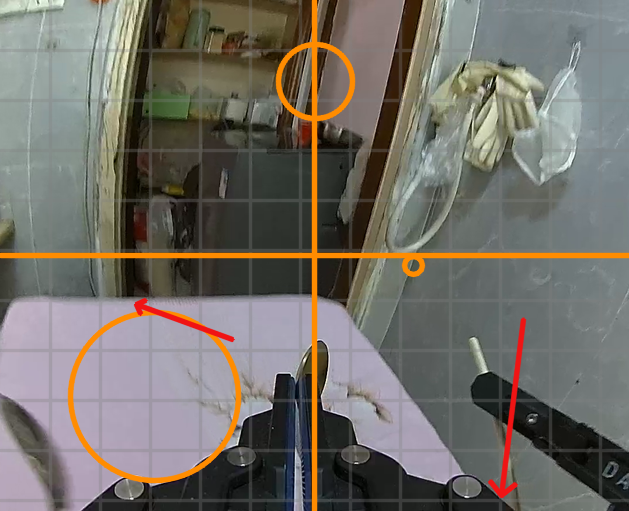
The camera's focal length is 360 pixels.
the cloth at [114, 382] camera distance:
32 centimeters
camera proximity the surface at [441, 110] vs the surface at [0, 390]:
the surface at [0, 390]
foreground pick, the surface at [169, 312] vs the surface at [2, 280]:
the surface at [169, 312]
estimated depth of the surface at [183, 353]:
39 centimeters
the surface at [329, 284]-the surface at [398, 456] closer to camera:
the surface at [398, 456]
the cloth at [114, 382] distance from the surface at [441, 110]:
86 centimeters
